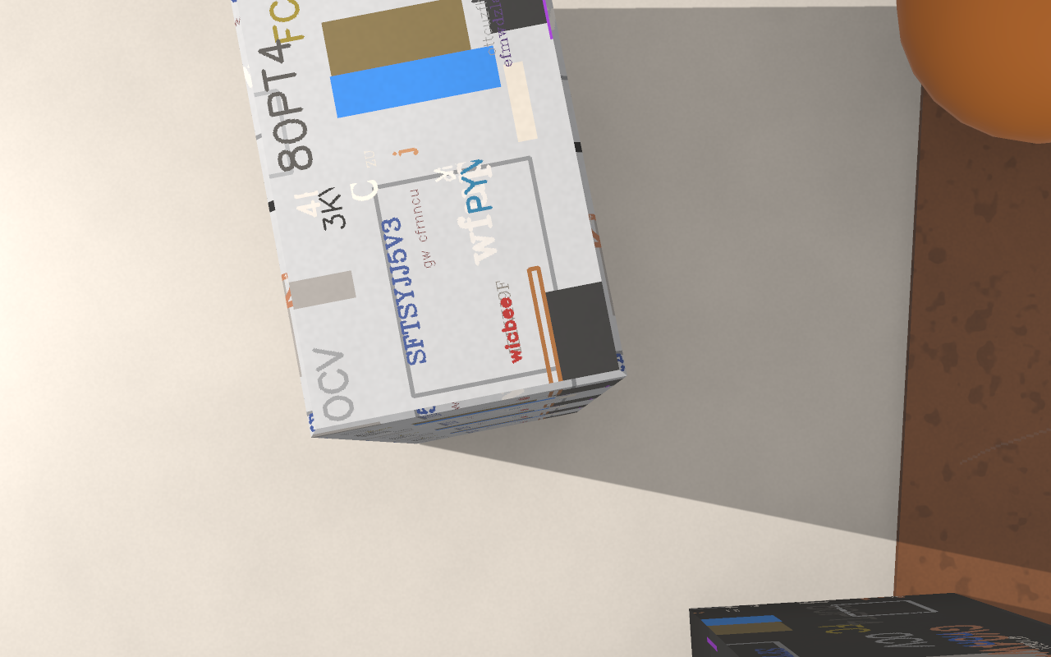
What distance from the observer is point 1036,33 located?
299 mm

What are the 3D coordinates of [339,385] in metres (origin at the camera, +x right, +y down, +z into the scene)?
(-0.021, 0.006, 0.175)

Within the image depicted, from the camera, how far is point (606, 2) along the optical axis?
355 millimetres

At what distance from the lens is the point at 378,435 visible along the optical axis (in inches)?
8.72

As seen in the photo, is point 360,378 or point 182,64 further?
point 182,64

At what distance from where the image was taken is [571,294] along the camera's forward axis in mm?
176

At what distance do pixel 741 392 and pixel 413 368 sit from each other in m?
0.18

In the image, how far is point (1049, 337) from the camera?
1.138 feet

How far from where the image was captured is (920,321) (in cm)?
34.7

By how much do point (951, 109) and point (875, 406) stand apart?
0.07 metres

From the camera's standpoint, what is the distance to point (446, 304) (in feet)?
0.58

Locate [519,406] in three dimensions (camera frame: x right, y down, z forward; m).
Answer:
(-0.001, 0.011, 0.212)

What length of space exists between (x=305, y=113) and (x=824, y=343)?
7.78 inches

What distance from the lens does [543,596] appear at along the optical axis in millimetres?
345

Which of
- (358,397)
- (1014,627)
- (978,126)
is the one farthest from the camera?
(978,126)

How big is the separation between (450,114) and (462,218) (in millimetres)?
12

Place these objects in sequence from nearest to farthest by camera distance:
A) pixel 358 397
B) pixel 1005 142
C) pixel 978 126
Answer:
pixel 358 397, pixel 978 126, pixel 1005 142

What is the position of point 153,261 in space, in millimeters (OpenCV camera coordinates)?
(-85, -15, 351)

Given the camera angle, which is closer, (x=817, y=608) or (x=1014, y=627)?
(x=1014, y=627)

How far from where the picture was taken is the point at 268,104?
0.18 metres

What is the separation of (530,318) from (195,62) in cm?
20.4

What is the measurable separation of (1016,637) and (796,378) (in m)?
0.10

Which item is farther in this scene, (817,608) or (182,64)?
(182,64)
